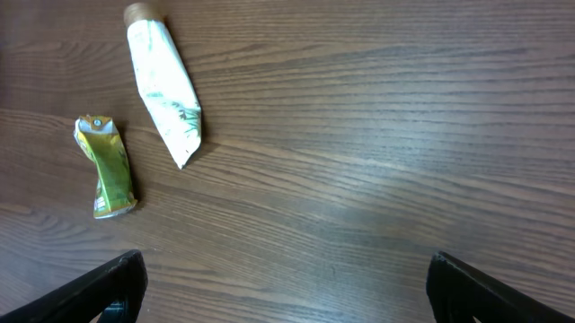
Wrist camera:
required lateral move for the yellow green tea packet seen at [96, 135]: Left
forward gap from the jaw tips along the approach axis to the yellow green tea packet seen at [96, 135]: 11.1 in
